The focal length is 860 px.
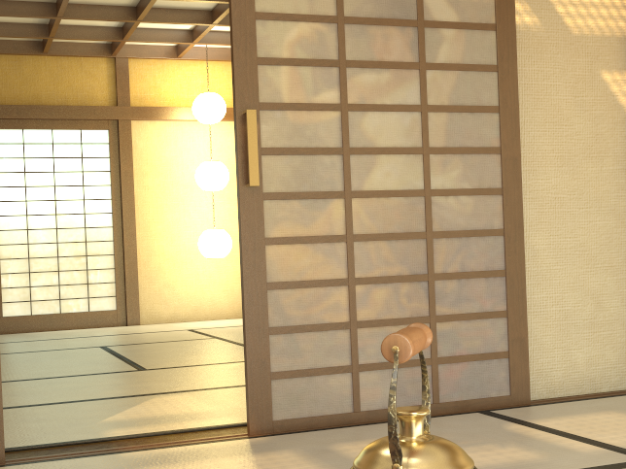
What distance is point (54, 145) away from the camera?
8.96m

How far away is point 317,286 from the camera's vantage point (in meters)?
3.52

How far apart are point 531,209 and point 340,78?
44.7 inches

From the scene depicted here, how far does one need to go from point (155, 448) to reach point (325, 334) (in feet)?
2.72

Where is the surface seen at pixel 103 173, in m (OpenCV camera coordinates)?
(-2.25, -0.66, 9.15)

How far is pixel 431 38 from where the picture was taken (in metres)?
3.77

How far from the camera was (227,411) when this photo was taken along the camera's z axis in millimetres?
3921

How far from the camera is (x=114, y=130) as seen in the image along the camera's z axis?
9.19 m

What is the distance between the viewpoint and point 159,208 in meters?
9.36

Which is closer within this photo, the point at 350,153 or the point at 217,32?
the point at 350,153

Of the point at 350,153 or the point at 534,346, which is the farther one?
the point at 534,346

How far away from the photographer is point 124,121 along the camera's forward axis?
9.19 meters

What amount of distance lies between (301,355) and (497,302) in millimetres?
947

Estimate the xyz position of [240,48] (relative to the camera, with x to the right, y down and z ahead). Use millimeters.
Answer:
(-288, -738, 3426)

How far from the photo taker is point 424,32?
3.75 m

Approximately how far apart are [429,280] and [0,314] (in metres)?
6.21

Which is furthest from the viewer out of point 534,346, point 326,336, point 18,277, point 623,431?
point 18,277

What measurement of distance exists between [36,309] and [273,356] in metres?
6.04

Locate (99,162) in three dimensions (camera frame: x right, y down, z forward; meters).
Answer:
(-2.29, -0.77, 9.14)

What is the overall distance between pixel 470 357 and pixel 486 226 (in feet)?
1.89

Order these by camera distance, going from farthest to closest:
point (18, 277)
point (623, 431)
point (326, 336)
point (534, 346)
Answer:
point (18, 277)
point (534, 346)
point (326, 336)
point (623, 431)

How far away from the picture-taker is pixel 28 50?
882 cm

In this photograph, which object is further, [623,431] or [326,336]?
[326,336]
